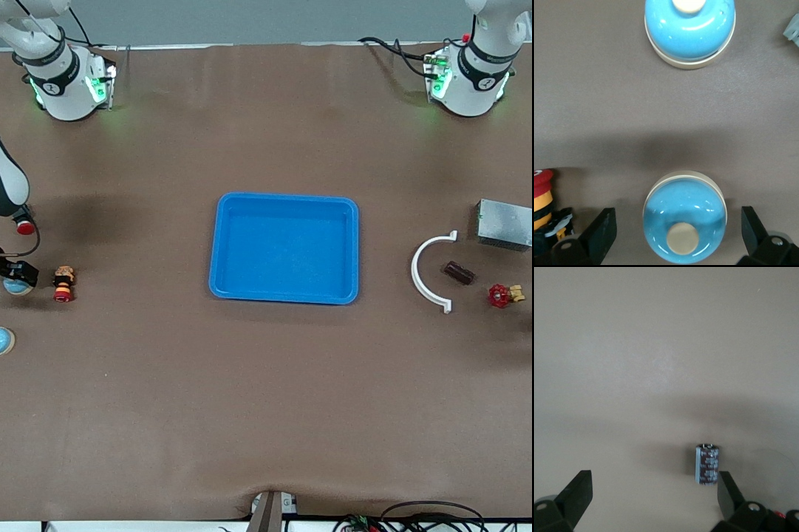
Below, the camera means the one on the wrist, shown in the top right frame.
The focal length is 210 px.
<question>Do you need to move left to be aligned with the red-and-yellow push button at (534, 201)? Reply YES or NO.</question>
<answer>YES</answer>
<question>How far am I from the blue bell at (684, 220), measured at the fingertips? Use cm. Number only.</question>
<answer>3.0</answer>
